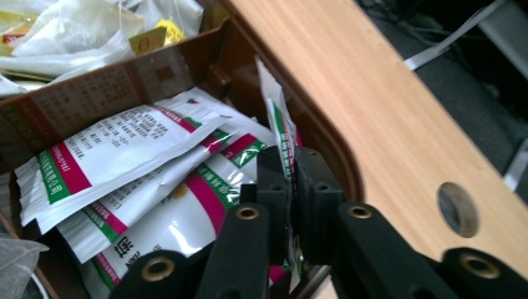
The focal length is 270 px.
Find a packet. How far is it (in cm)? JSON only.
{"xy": [116, 151], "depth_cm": 11.5}
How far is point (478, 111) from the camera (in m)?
1.548
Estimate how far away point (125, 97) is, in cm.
14.2
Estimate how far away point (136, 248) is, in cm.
10.8
